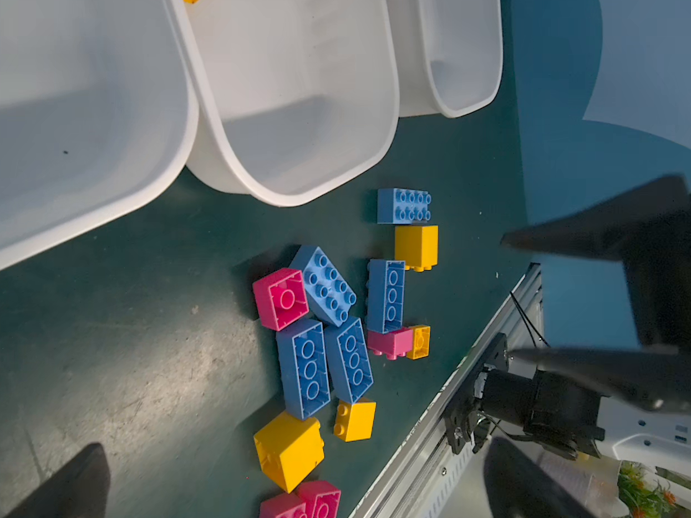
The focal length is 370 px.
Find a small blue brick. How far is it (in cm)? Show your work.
Pixel: (329, 295)
Opposite edges: (296, 254), (346, 319)
Size in pixels = √((346 − 296)² + (319 − 254)²) = 82 px
True size ≈ 6.8 cm
Depth = focal length × true size / size in pixels = 370 × 6.8 / 82 = 30.7 cm
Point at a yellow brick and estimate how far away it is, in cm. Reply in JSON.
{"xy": [289, 443], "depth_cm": 26.5}
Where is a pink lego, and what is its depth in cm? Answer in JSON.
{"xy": [278, 290], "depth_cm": 26.2}
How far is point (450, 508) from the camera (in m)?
0.516
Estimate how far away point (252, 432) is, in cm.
27.8
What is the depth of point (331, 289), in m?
0.302
